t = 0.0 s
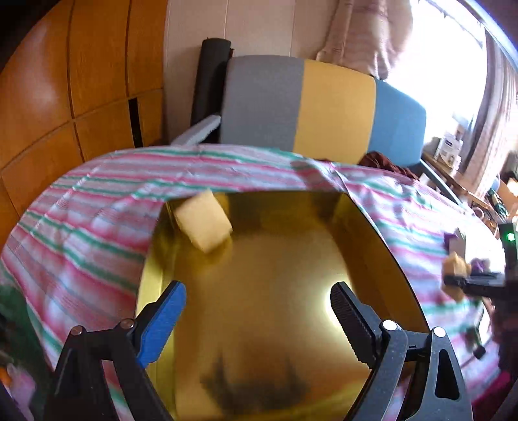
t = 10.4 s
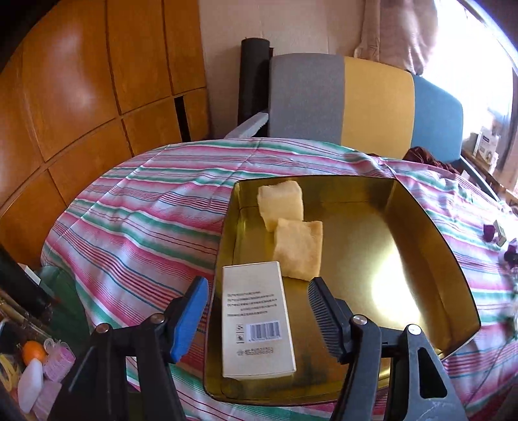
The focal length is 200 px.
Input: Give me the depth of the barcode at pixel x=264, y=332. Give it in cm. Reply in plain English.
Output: Looks like 12.6cm.
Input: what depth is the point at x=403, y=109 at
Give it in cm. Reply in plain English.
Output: It's 63.3cm away.
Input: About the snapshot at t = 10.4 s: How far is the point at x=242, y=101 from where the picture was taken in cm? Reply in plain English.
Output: Approximately 94.6cm.
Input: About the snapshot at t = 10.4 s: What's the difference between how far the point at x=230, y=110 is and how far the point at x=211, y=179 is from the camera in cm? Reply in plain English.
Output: Close to 78.1cm.
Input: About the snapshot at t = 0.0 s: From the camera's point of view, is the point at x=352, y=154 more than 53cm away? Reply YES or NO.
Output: YES
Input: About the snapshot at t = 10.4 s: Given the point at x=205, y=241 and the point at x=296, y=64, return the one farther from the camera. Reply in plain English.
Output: The farther one is the point at x=296, y=64.
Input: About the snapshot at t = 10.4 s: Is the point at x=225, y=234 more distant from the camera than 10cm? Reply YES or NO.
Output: YES
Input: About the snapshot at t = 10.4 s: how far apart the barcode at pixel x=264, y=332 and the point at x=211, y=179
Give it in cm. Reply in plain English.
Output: Roughly 33.7cm in a straight line.
